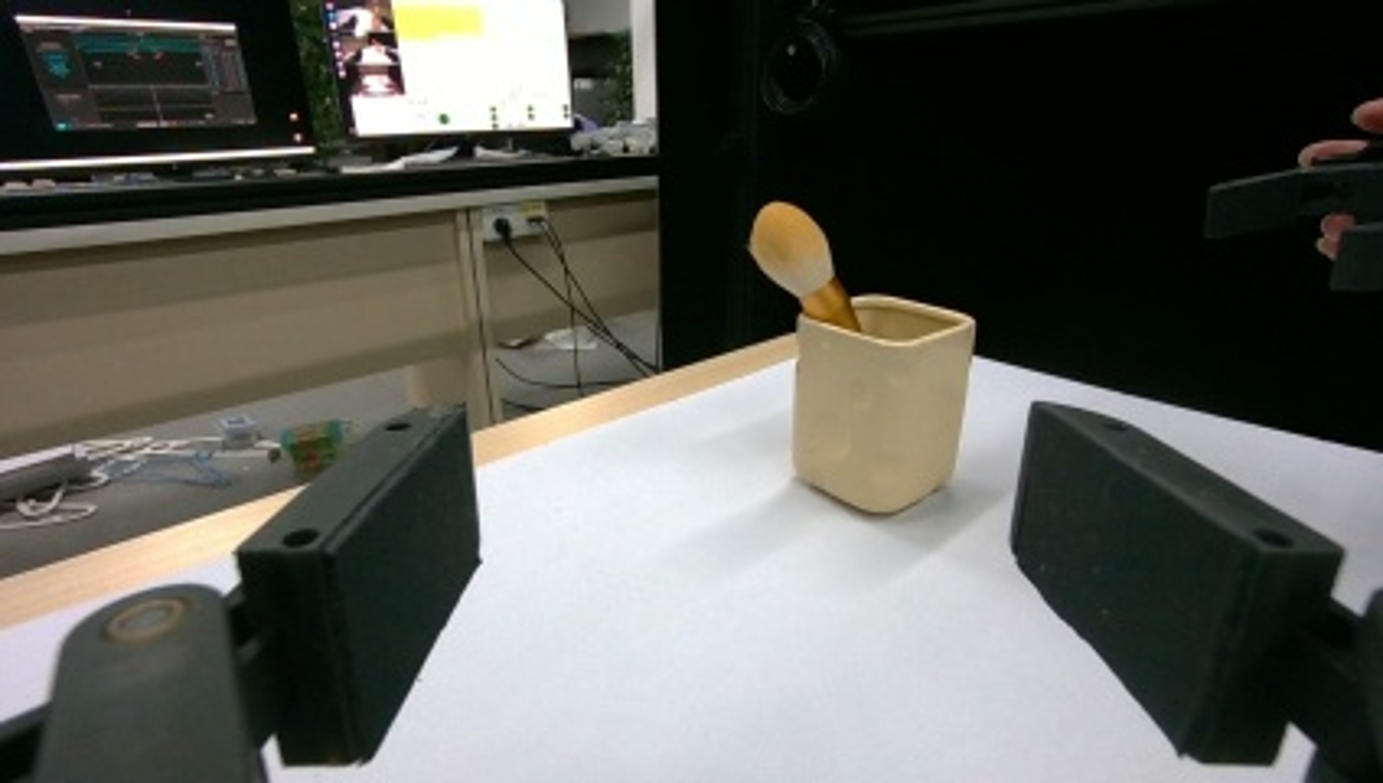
**Exceeds 5 cm in width: the cream square cup?**
Yes

